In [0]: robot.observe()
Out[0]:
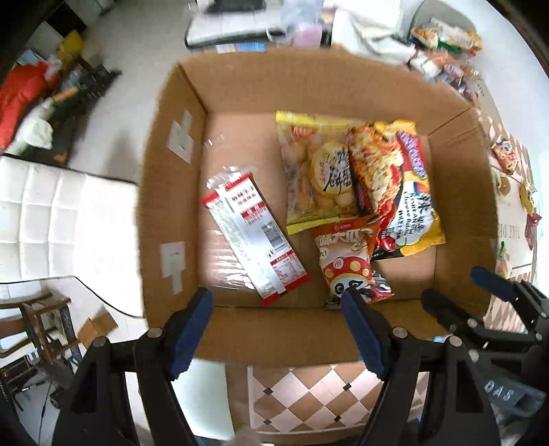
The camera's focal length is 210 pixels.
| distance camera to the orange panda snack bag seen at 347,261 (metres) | 0.193 |
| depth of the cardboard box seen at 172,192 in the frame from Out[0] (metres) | 0.171 |
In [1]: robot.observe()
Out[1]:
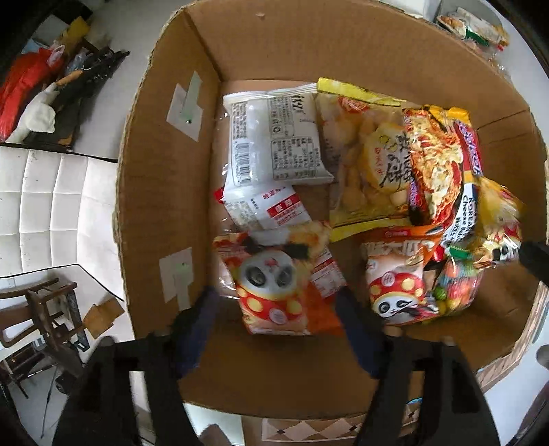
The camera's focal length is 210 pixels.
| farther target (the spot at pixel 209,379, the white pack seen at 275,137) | white pack seen at 275,137 |
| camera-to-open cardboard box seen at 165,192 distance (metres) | 0.113 |
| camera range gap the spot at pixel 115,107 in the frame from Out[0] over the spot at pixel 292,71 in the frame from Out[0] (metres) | 0.750 |
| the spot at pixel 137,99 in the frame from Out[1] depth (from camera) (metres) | 0.073 |
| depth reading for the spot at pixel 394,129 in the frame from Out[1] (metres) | 0.118 |
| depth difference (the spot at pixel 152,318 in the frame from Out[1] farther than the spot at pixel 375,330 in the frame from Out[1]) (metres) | 0.023 |
